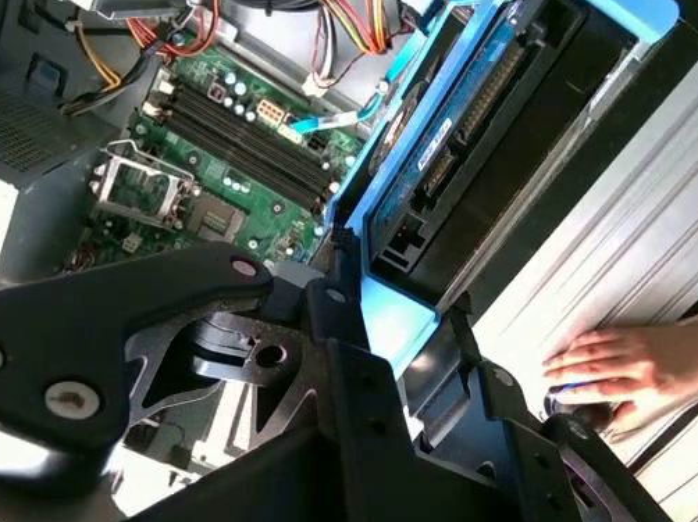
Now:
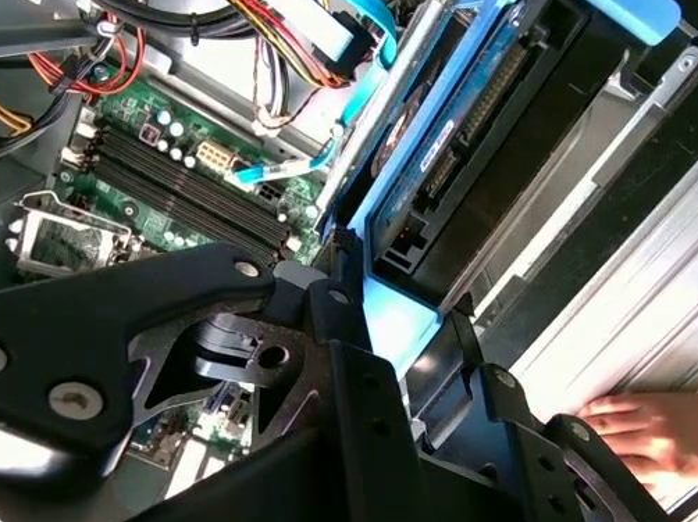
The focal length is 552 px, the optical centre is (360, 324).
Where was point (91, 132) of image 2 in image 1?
[169, 89]
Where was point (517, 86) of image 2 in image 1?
moved
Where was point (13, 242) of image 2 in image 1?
[95, 184]
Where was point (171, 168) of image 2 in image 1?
[233, 122]
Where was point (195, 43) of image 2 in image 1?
[268, 14]
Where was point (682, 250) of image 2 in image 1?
[658, 199]
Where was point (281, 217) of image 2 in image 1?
[325, 165]
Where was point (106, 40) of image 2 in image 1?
[188, 12]
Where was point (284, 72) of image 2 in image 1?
[334, 41]
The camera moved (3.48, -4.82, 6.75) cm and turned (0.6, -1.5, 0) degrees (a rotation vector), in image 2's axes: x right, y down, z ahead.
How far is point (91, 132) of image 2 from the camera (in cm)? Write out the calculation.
Match in image 1: (169, 89)
Lens distortion: small
Without the rotation = (169, 89) rotated by (-0.6, 1.5, 0) degrees = (186, 98)
Disparity in x = 186 - 91 = 95 px
Pixels from centre = 186 - 360 = -174 px
Depth = (focal length * move right - pixels from centre * move ahead) / disparity = (552 * 3.48 - (-174) * 6.75) / 95 = (1920.96 - (-1174.5)) / 95 = 3095.46 / 95 = 32.6 cm
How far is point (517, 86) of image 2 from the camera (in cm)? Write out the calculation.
Match in image 1: it moved, so can't triangulate
Depth ~ 12.8 cm
